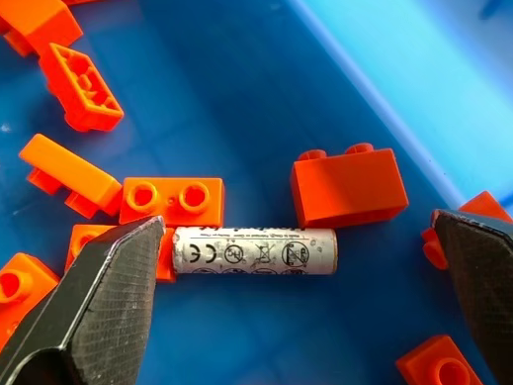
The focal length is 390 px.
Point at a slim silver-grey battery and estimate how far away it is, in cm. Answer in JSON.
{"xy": [204, 248], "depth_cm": 11.0}
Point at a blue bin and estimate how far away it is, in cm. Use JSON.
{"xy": [240, 64], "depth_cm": 14.3}
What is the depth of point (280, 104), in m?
0.14
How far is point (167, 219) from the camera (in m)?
0.12
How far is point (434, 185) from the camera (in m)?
0.12
